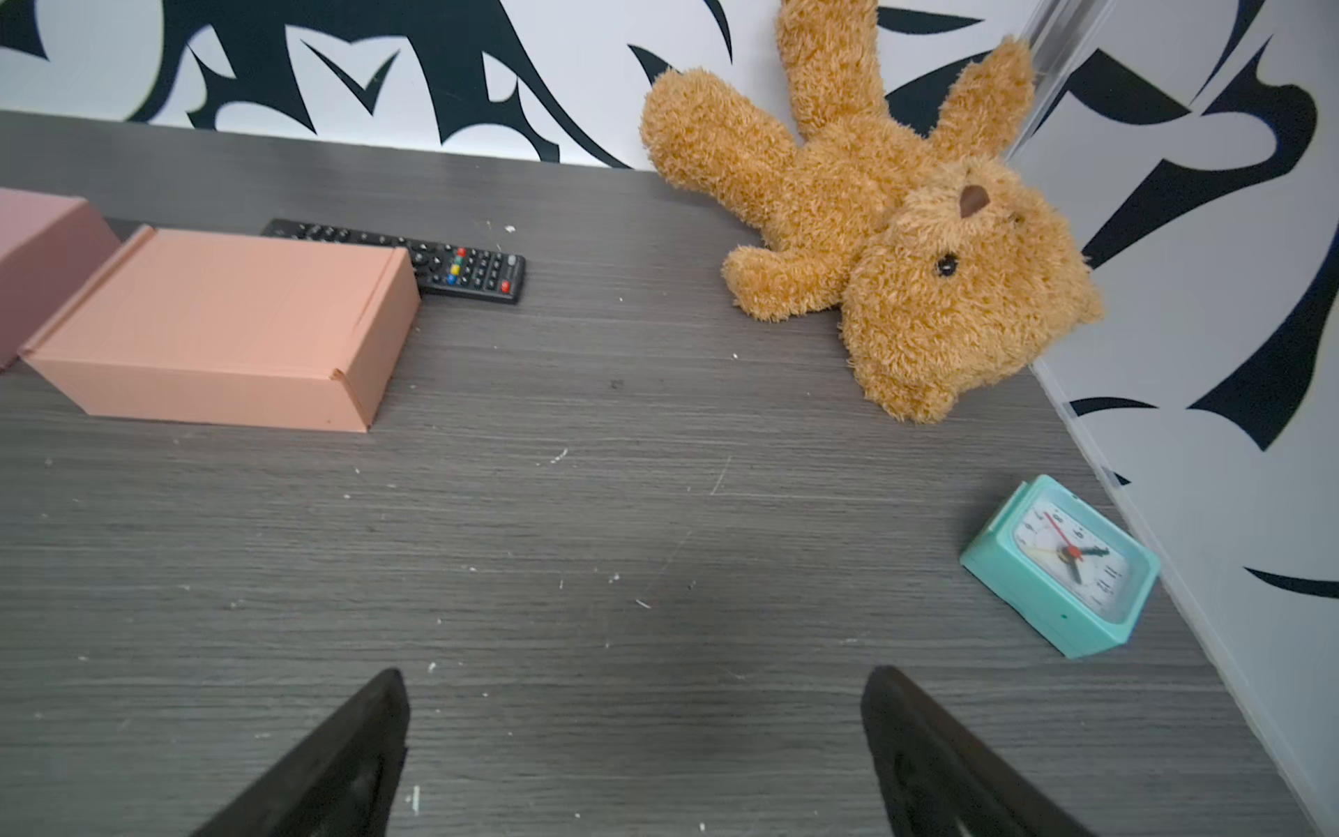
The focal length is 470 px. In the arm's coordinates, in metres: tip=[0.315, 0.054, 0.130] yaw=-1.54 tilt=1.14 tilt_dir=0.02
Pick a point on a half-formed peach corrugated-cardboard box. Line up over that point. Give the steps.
Half-formed peach corrugated-cardboard box: at (220, 329)
Spot straight below the gripper: (624, 755)
Gap right in the image ≈ -0.218 m
Gap up in the image ≈ 0.173 m
Image right, in the arm's axes = (cos(yaw), sin(yaw)) = (cos(-1.54), sin(-1.54)) = (0.031, -1.000)
Image up, in the arm's axes = (-sin(yaw), cos(yaw)) = (1.000, 0.031)
Move = gap right × image right + gap up × image up = -0.218 × (0.031, -1.000) + 0.173 × (1.000, 0.031) = (0.166, 0.223) m
Goal = tip + move = (0.315, 0.054) + (0.166, 0.223) = (0.481, 0.277) m
Length of the move = √(0.166² + 0.223²) = 0.278 m
Already lined up (within 0.02 m)? 0.278 ≥ 0.02, so no
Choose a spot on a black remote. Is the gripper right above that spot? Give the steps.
Black remote: at (462, 271)
Spot straight below the gripper: (624, 755)
Gap right in the image ≈ -0.119 m
Gap up in the image ≈ 0.265 m
Image right, in the arm's axes = (cos(yaw), sin(yaw)) = (cos(-1.54), sin(-1.54)) = (0.031, -1.000)
Image up, in the arm's axes = (-sin(yaw), cos(yaw)) = (1.000, 0.031)
Move = gap right × image right + gap up × image up = -0.119 × (0.031, -1.000) + 0.265 × (1.000, 0.031) = (0.261, 0.127) m
Goal = tip + move = (0.315, 0.054) + (0.261, 0.127) = (0.576, 0.181) m
Length of the move = √(0.261² + 0.127²) = 0.290 m
Lined up (within 0.02 m)? 0.290 ≥ 0.02, so no
